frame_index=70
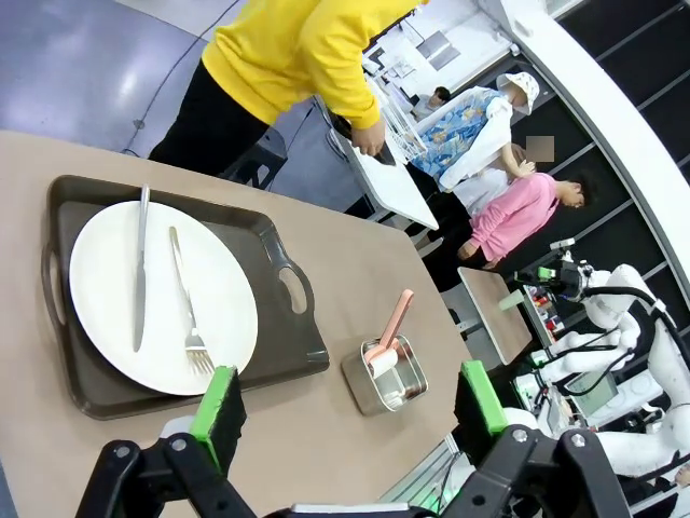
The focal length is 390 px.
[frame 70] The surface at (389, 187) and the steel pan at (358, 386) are 101.0 centimetres apart.
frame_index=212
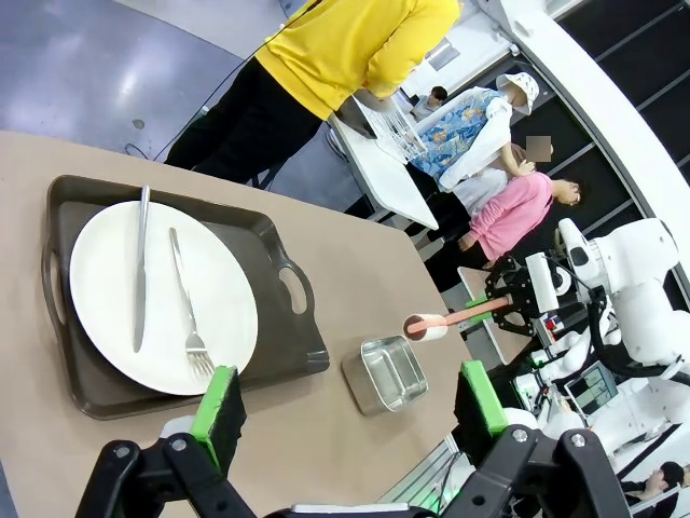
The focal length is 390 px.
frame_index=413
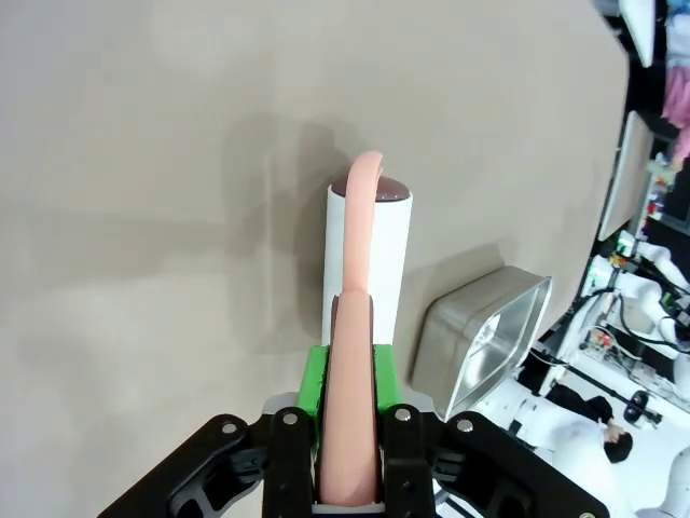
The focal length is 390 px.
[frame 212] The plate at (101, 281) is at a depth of 36.9 centimetres.
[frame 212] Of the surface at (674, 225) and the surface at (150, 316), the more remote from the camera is the surface at (674, 225).
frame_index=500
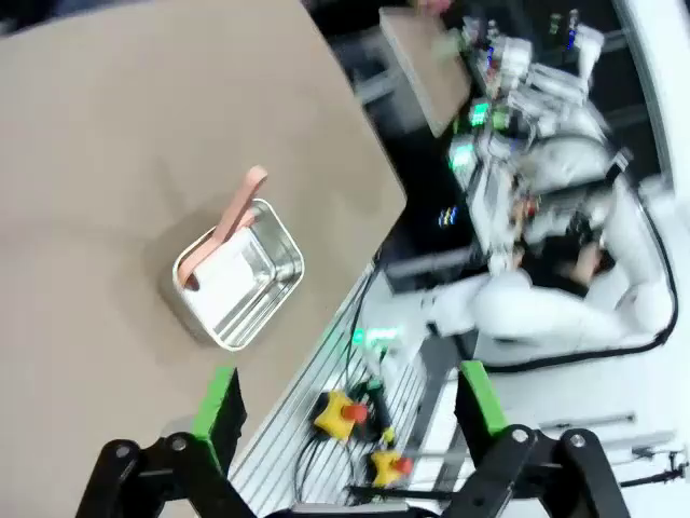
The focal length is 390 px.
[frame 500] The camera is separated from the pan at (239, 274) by 50.7 centimetres.
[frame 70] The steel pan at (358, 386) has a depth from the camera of 61.3 centimetres.
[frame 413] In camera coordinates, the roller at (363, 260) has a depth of 16.9 centimetres.
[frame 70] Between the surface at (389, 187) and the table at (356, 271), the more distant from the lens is the surface at (389, 187).
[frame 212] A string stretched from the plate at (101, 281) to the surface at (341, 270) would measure 51.6 centimetres.
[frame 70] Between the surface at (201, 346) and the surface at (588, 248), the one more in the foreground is the surface at (201, 346).
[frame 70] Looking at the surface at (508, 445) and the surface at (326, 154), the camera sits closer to the surface at (508, 445).
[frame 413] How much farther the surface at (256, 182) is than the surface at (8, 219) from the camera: 7.1 centimetres.
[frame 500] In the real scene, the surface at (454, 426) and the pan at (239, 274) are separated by 97.7 centimetres, point to point.
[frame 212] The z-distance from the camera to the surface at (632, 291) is 46.2 centimetres.
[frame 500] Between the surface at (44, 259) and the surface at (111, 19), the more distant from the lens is the surface at (111, 19).
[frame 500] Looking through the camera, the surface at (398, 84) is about 178.3 centimetres away.
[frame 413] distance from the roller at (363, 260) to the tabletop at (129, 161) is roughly 10.7 centimetres
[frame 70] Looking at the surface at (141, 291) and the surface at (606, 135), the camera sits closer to the surface at (141, 291).
